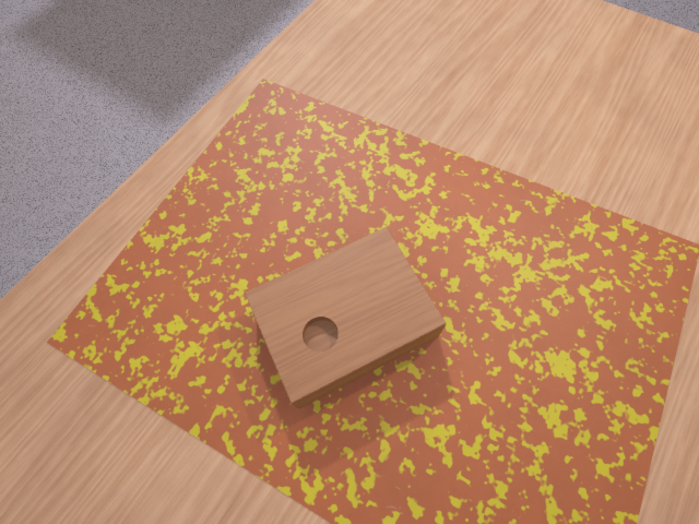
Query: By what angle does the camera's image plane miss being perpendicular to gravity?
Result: 24°
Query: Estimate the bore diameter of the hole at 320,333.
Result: 23 millimeters
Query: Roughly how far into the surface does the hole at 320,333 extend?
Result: 8 millimeters
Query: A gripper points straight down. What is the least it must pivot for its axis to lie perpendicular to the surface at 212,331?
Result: 0°
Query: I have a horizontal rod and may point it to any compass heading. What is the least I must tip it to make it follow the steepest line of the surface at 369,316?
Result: 0°
